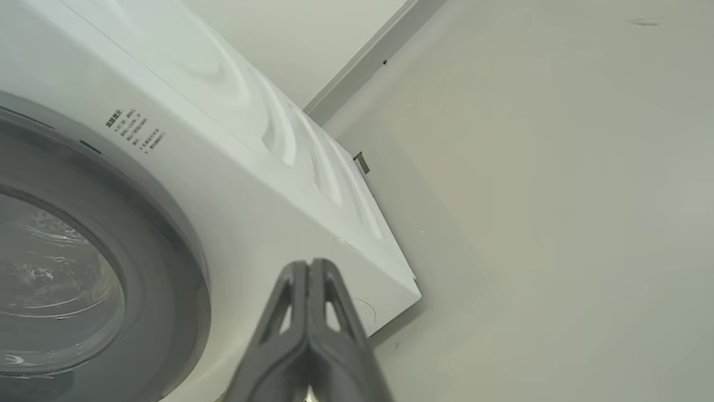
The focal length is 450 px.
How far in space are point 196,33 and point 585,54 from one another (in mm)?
575

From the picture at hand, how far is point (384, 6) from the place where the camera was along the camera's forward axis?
105.8 centimetres

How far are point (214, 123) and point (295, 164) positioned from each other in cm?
13.7

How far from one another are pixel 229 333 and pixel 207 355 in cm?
5.1

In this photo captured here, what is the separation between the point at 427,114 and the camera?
35.87 inches

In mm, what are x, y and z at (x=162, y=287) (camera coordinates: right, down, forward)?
(-205, 91, 459)

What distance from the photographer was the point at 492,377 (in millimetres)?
531

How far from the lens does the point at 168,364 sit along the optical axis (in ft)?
1.715

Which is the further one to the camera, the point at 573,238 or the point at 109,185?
the point at 573,238

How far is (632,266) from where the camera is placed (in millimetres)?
505

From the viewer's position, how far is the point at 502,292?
585mm

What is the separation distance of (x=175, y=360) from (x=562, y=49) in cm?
73.6

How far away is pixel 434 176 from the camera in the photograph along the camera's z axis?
790 millimetres

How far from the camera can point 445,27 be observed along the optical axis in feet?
3.426

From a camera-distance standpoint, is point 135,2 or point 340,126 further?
point 340,126

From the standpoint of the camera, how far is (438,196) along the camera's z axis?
75.7 cm

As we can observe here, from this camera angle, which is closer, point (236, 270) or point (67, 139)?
point (67, 139)

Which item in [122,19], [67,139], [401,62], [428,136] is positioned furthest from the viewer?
[401,62]

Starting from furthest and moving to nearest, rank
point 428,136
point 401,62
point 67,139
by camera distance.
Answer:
1. point 401,62
2. point 428,136
3. point 67,139

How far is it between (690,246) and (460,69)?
553 mm

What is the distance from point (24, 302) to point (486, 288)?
22.74 inches

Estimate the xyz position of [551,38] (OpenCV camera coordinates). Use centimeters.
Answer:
(32.3, -27.3, 79.5)

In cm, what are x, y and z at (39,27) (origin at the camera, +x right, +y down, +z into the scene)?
(-24.4, -13.4, 32.7)
